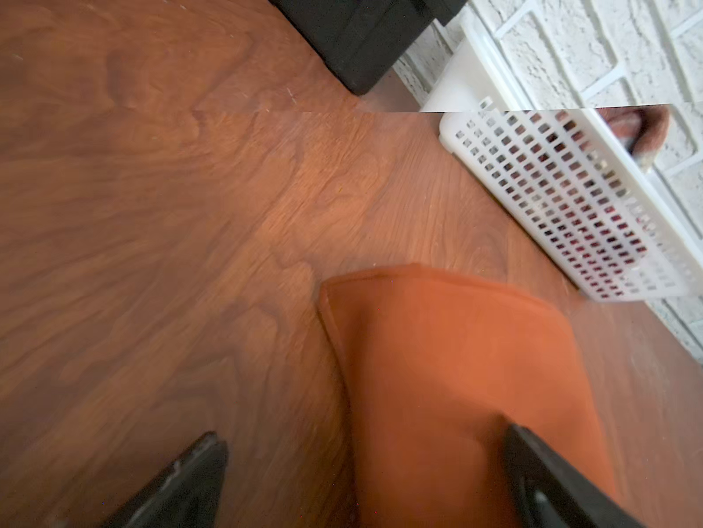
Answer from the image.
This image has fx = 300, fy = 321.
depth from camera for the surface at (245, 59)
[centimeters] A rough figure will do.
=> Approximately 20 cm.
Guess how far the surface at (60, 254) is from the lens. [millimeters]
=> That's 98 mm.
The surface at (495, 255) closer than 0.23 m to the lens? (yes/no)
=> No
